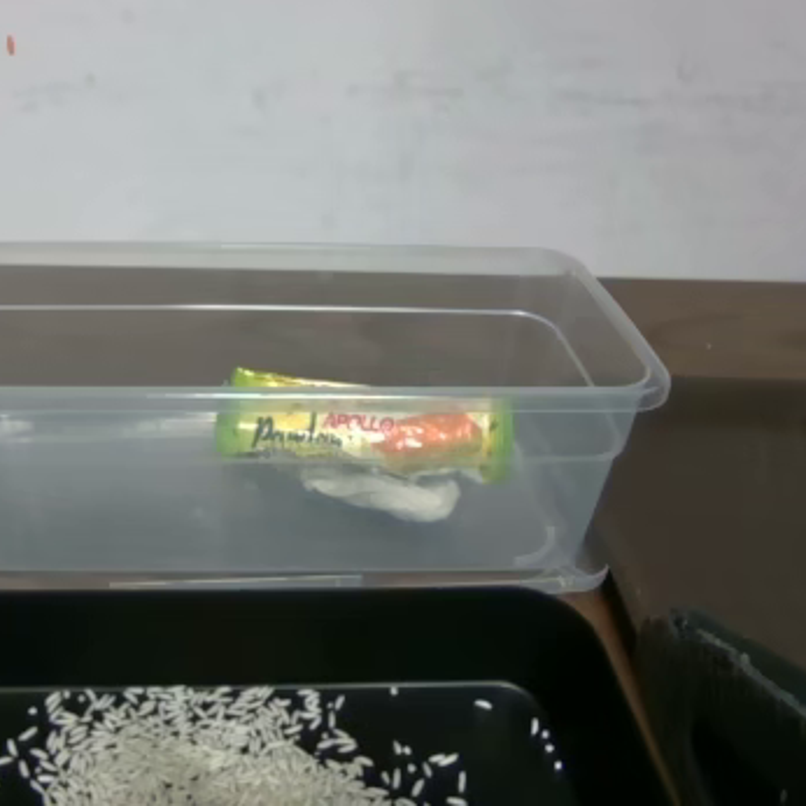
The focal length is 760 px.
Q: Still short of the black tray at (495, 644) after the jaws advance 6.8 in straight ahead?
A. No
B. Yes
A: A
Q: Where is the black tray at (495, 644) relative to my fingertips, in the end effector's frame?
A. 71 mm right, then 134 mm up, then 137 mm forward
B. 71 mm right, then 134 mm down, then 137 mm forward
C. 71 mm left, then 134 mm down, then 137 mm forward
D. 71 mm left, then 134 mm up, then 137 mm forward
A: B
